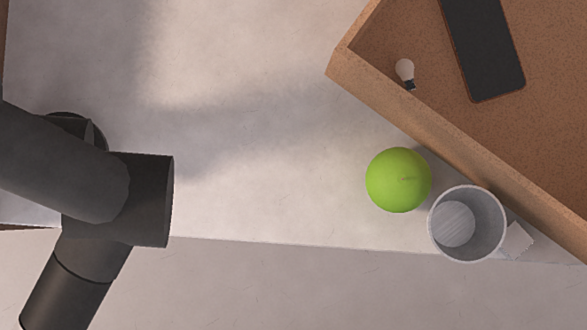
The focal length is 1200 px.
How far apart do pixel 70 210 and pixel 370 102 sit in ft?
1.763

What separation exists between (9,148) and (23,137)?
1.6cm

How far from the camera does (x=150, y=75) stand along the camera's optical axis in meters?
1.476

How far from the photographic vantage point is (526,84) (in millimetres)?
1477

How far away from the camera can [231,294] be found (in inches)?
86.38

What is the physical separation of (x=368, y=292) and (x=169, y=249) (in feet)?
1.222

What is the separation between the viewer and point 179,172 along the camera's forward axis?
1.472 metres

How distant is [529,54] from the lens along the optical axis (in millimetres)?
1485

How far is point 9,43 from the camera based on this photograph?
1.474 meters

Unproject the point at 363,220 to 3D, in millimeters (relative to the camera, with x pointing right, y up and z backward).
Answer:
(86, -68, -1474)

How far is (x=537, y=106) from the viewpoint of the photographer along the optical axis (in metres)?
1.483

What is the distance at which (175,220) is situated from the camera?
146.9cm

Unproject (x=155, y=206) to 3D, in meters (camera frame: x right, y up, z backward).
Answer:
(-0.118, -0.035, -1.022)

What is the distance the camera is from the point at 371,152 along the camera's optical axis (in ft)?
4.850

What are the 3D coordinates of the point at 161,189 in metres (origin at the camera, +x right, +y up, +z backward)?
(-0.112, -0.021, -1.023)
